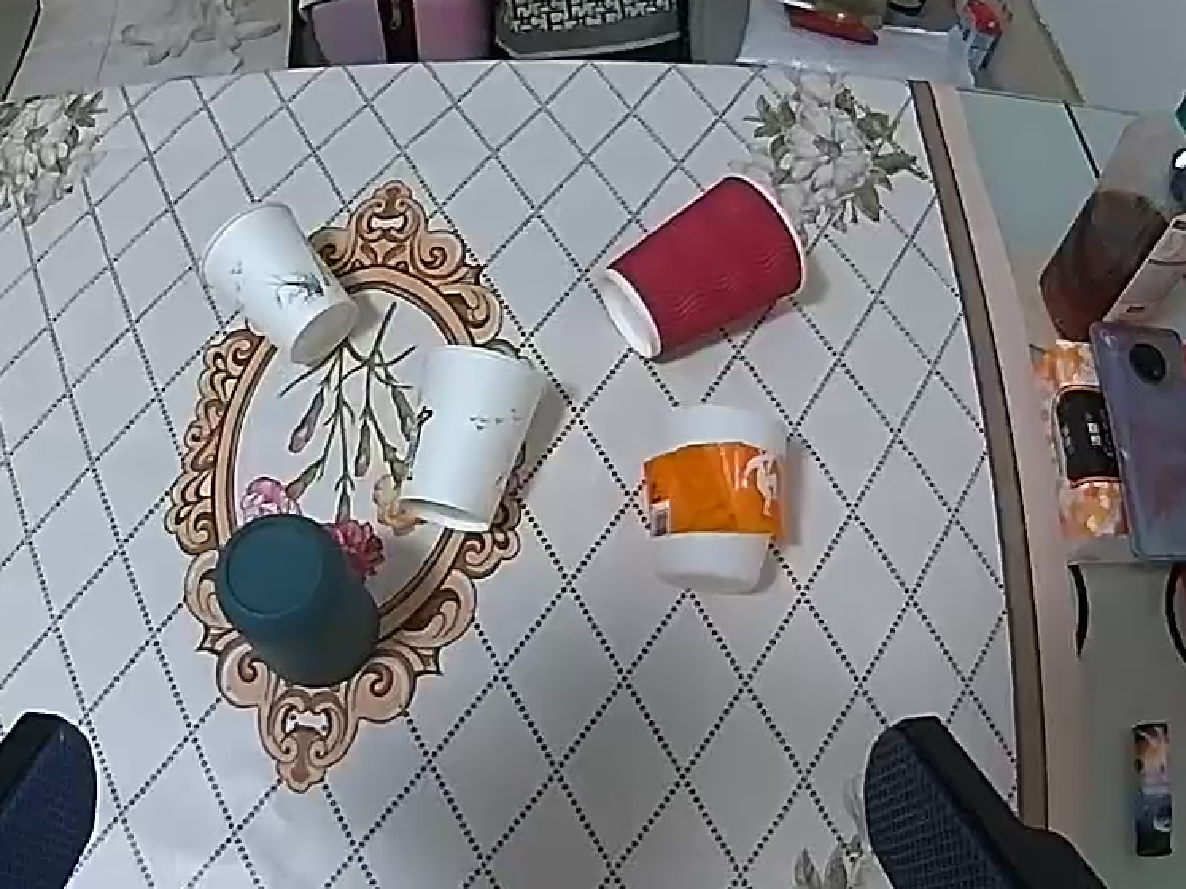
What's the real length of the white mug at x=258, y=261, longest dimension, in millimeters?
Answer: close to 104mm
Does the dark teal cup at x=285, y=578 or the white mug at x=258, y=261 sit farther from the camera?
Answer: That would be the white mug.
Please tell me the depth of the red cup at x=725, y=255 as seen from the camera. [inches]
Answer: It's roughly 21.8in from the lens.
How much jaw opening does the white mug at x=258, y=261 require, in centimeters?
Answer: I'd estimate 5.8cm.
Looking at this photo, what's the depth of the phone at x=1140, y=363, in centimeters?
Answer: Looks like 50.3cm.
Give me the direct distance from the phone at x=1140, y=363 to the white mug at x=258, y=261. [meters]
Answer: It's about 0.549m.
